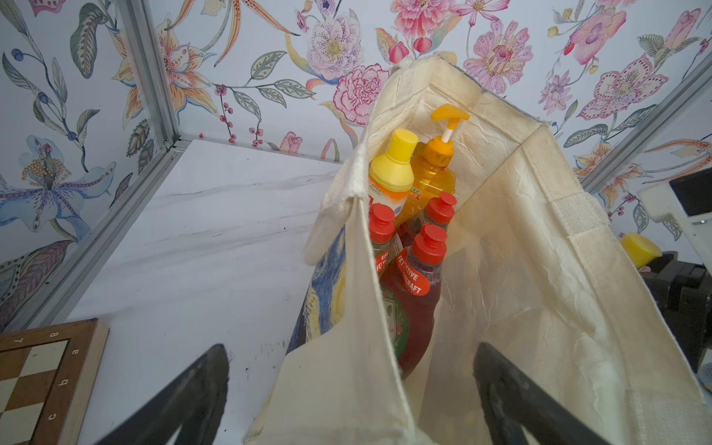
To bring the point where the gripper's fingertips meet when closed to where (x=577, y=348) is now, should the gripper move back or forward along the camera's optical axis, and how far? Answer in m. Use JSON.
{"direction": "forward", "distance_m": 0.101}

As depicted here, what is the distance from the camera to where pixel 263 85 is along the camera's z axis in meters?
0.544

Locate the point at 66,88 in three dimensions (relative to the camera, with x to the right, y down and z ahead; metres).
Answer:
(-0.401, -0.168, 0.349)

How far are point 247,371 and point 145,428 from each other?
27.8 cm

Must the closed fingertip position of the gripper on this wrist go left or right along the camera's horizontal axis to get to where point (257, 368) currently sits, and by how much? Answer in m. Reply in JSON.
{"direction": "left", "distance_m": 0.115}

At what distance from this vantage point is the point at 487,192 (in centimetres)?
31.6

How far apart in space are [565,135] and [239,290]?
886 mm

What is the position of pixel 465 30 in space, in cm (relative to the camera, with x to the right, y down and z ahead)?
(23.4, -36.2, 51.7)

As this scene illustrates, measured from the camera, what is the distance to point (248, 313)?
0.344 metres

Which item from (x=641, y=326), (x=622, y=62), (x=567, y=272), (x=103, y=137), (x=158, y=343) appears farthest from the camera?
(x=622, y=62)

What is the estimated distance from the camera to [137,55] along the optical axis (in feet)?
1.506

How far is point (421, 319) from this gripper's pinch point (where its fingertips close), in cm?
15.8

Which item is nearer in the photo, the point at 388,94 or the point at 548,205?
the point at 388,94

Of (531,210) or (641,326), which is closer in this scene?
(641,326)

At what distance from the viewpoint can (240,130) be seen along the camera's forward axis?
60.2 cm

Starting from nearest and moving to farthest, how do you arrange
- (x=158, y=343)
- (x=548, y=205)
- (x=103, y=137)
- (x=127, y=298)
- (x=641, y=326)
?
(x=641, y=326) → (x=548, y=205) → (x=158, y=343) → (x=127, y=298) → (x=103, y=137)

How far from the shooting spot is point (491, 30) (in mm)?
521

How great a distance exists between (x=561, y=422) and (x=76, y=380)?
366 mm

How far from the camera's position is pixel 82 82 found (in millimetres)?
372

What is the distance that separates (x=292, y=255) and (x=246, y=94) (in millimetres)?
367

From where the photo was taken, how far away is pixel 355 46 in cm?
51.5

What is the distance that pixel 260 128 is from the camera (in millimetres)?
603

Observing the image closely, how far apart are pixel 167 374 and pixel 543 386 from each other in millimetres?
371

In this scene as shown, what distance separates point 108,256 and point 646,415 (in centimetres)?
57.0

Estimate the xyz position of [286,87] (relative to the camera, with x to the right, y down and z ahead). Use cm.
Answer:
(-14.7, -26.8, 55.1)

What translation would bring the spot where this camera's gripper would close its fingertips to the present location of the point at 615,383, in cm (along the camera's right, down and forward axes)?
(18.3, 5.8, 7.9)

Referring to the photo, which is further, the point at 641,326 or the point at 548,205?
the point at 548,205
